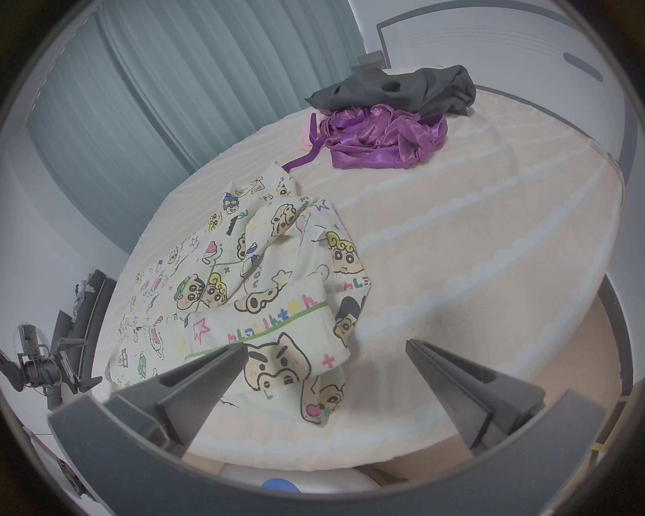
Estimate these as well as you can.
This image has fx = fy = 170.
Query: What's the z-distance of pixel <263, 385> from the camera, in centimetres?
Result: I'd estimate 9.6 centimeters.
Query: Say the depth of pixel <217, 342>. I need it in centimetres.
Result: Close to 11.3 centimeters.
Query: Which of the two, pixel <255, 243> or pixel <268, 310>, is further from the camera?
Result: Pixel <255, 243> is the farther one.
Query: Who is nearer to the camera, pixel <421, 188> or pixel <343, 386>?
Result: That would be pixel <343, 386>.
